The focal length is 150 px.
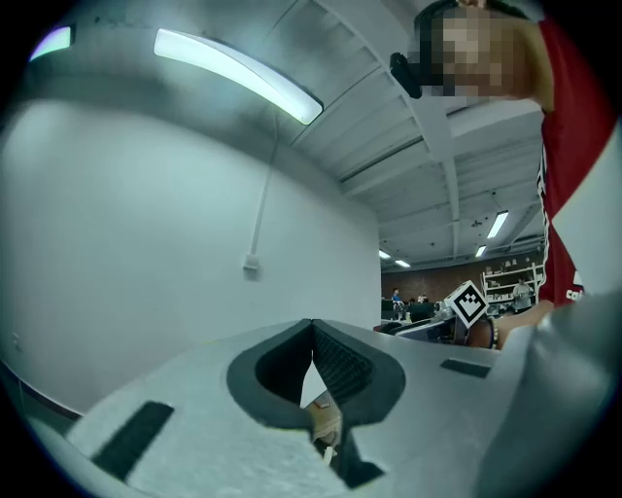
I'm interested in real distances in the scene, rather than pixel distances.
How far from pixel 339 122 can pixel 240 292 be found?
162.7 centimetres

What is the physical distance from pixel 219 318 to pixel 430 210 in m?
3.23

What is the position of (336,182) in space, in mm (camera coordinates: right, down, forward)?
(336, -870, 1813)

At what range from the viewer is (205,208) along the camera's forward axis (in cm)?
79.7

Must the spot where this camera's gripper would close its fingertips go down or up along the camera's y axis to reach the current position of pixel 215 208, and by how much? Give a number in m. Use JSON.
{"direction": "up", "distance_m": 0.314}

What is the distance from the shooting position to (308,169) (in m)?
1.49

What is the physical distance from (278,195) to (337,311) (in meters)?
1.24

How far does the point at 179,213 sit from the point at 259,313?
81.2 cm

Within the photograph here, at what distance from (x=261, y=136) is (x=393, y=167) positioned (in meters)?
1.41

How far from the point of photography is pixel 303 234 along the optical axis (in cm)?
129.4

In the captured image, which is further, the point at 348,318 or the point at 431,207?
the point at 431,207

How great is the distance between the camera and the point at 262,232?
1041 millimetres

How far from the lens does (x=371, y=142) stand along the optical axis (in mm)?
1257

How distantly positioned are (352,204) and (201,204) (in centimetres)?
176.1

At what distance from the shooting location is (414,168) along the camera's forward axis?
1.47 m

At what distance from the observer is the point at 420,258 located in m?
4.81

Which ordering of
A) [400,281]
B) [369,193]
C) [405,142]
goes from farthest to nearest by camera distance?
1. [400,281]
2. [369,193]
3. [405,142]

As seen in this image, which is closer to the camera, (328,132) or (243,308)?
(243,308)

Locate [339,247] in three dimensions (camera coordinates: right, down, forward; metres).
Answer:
(0.315, -0.012, 1.599)

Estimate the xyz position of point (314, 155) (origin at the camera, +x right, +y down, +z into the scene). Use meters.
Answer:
(0.037, -1.059, 1.496)

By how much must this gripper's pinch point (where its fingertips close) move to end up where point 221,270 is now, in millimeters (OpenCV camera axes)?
(-559, 83, 702)

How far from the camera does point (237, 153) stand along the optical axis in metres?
0.98

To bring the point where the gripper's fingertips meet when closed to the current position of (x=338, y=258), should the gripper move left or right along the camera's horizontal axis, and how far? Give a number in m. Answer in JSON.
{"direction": "right", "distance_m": 0.288}

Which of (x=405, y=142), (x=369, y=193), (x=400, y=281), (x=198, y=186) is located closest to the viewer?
(x=198, y=186)

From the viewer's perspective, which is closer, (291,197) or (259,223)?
(259,223)

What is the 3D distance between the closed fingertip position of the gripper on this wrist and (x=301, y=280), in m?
1.10

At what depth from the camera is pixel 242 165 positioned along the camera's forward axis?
1000 millimetres
